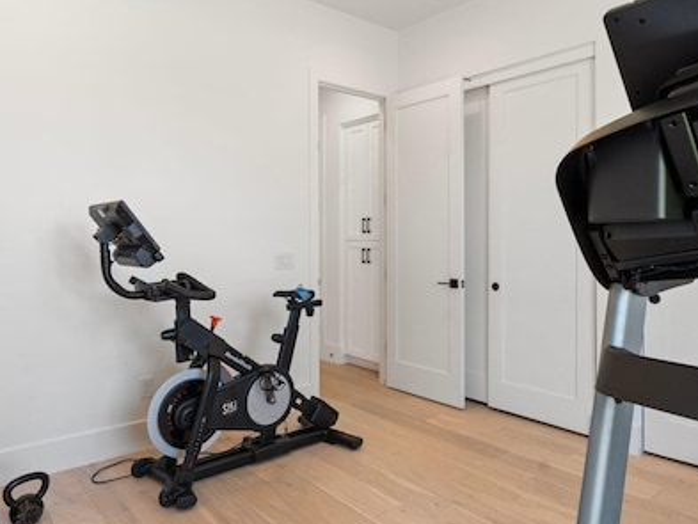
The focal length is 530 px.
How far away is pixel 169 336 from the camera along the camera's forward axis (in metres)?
2.66

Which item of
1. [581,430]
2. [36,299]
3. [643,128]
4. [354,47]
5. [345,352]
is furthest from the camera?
[345,352]

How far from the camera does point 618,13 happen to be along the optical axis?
725mm

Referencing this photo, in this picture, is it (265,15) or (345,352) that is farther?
(345,352)

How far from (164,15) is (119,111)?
68 centimetres

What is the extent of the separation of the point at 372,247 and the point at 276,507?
278cm

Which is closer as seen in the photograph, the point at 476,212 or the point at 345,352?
the point at 476,212

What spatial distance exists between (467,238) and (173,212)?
215 centimetres

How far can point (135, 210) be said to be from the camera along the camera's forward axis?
3.03 m

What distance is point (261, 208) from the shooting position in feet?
11.8

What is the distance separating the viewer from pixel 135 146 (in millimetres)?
3002

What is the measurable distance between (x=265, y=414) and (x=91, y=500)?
2.99ft

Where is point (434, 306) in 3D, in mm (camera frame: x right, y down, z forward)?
(637, 330, 4074)

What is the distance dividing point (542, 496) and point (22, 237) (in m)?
2.88

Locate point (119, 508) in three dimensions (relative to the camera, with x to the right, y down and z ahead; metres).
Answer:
(-1.06, 1.13, 2.46)

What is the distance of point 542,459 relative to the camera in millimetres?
3071

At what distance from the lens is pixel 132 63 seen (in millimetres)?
2974

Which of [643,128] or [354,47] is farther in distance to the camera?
[354,47]

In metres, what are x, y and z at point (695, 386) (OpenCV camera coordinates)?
(0.45, 0.16, 0.72)

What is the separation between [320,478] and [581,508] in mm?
2088

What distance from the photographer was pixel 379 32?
426 cm

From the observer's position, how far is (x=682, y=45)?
0.70 meters

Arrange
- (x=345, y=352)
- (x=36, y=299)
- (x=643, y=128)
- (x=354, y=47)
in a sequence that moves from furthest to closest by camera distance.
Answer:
1. (x=345, y=352)
2. (x=354, y=47)
3. (x=36, y=299)
4. (x=643, y=128)
